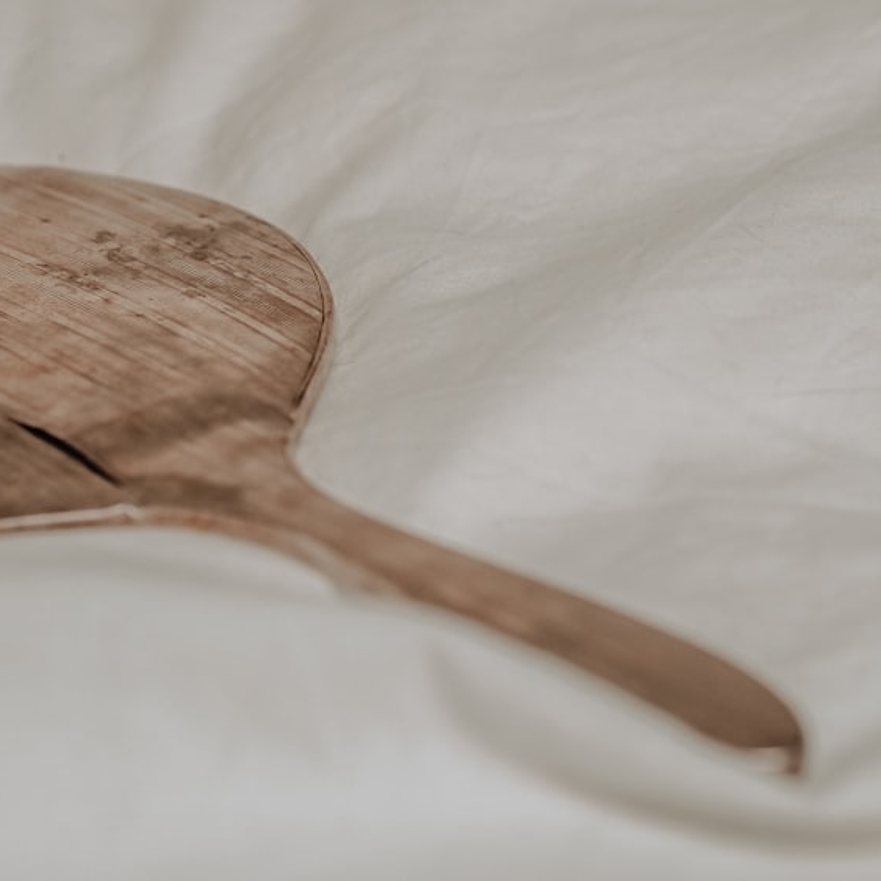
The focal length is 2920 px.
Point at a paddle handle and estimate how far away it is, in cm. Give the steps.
Location: (514, 609)
Edges: (194, 496), (800, 736)
Span in the image = √((800 − 194)² + (736 − 496)²) = 652 px
True span ≈ 9.1 cm
Depth = focal length × true span ÷ span in the image = 2920 × 9.1 ÷ 652 = 40.8 cm
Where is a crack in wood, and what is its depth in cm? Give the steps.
Location: (68, 451)
Edges: (13, 420), (119, 482)
Span in the image = √((119 − 13)² + (482 − 420)²) = 123 px
True span ≈ 1.9 cm
Depth = focal length × true span ÷ span in the image = 2920 × 1.9 ÷ 123 = 45.1 cm
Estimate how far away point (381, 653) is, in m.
0.412
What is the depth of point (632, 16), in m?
0.605
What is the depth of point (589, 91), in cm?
58.5
